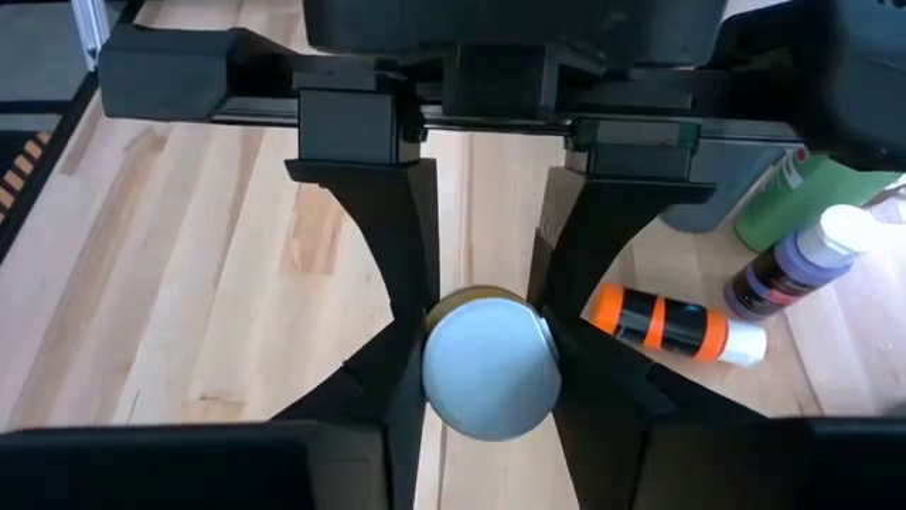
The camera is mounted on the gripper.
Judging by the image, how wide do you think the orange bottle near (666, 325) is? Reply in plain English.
The width across the orange bottle near (666, 325) works out to 3 centimetres.
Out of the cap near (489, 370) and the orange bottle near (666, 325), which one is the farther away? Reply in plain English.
In terms of distance to the camera, between the cap near (489, 370) and the orange bottle near (666, 325) the larger belongs to the orange bottle.
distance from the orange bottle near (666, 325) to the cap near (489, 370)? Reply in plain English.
Taking depth into account, the orange bottle near (666, 325) and the cap near (489, 370) are 23 centimetres apart.
